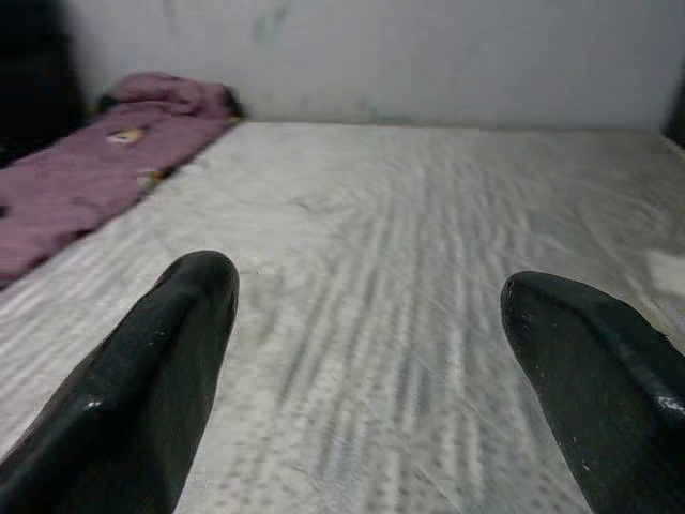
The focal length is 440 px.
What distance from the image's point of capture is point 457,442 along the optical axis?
46.9cm

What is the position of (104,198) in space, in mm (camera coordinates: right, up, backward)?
(-524, 123, -942)

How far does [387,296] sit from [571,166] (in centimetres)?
67.7

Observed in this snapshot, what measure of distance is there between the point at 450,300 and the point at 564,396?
59.8 cm

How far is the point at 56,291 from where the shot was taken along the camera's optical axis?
0.724 m

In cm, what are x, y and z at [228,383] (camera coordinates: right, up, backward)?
(-14.6, -16.2, -54.4)

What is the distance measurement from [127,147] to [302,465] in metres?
1.064

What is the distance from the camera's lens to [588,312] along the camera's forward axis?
0.076 metres

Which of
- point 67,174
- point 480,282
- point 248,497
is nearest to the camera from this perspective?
point 248,497

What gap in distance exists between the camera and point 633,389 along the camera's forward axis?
6.3 cm

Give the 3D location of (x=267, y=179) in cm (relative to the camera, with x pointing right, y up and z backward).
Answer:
(-18.9, 18.4, -105.3)

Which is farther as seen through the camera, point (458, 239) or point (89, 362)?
point (458, 239)

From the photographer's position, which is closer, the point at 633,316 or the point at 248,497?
the point at 633,316

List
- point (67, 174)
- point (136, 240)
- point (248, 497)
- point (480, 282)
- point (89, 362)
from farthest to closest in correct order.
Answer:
1. point (67, 174)
2. point (136, 240)
3. point (480, 282)
4. point (248, 497)
5. point (89, 362)

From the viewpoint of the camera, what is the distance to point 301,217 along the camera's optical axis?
0.889 metres

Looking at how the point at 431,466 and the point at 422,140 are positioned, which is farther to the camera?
the point at 422,140

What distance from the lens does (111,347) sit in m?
0.063

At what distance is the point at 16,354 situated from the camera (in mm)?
606

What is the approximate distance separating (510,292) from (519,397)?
1.564 ft

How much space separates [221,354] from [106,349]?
0.033 metres

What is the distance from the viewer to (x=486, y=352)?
0.575 meters

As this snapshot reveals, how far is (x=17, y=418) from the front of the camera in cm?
51.8
